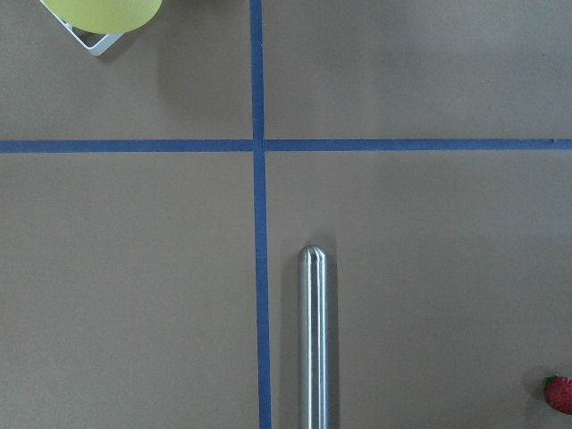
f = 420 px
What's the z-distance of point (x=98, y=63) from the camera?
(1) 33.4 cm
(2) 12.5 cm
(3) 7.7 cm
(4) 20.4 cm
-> (1)
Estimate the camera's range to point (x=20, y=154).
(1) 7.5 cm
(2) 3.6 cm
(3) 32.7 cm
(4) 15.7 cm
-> (3)
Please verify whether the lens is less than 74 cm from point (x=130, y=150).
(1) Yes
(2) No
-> (1)
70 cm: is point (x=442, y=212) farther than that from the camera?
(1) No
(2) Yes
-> (1)
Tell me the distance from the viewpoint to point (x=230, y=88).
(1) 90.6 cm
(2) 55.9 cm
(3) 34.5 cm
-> (3)
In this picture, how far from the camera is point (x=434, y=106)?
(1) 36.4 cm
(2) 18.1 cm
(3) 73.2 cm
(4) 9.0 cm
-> (1)
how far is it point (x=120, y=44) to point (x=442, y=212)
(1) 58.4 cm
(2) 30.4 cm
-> (2)
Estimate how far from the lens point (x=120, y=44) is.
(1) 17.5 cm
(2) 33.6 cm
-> (2)
